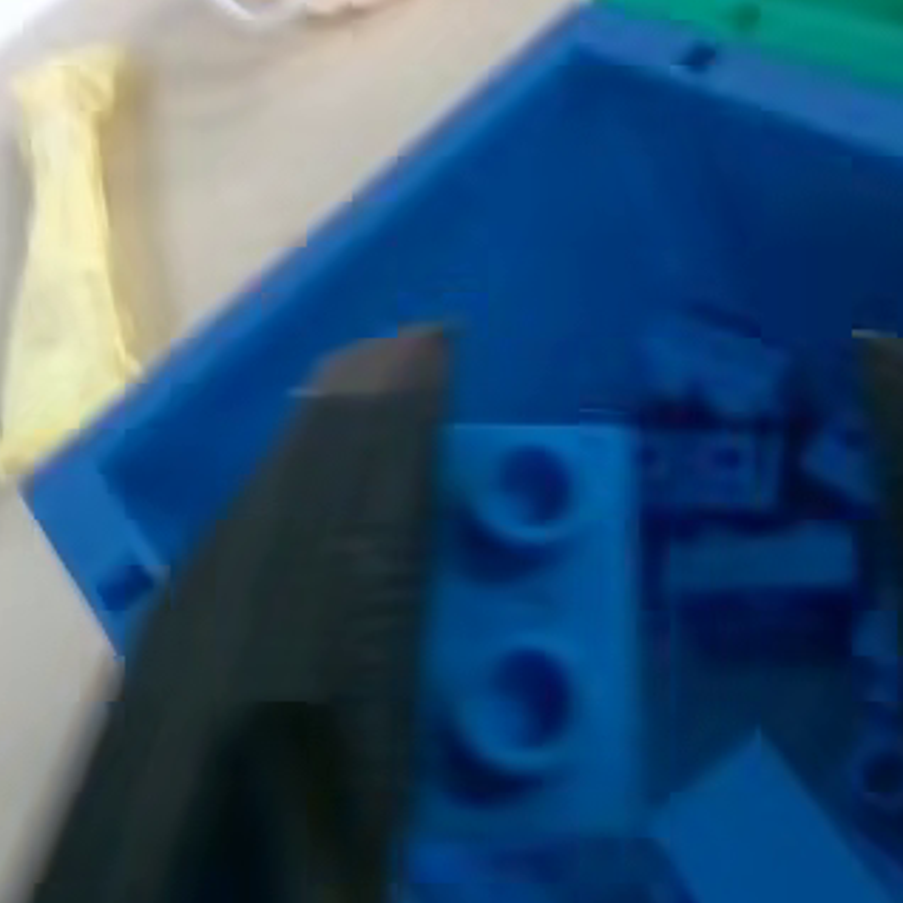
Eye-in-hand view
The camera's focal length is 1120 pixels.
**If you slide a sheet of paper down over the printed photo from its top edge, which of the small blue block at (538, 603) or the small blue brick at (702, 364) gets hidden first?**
The small blue brick

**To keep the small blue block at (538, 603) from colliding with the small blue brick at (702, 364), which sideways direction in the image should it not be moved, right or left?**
Right

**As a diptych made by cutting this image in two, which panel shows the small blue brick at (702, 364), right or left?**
Right

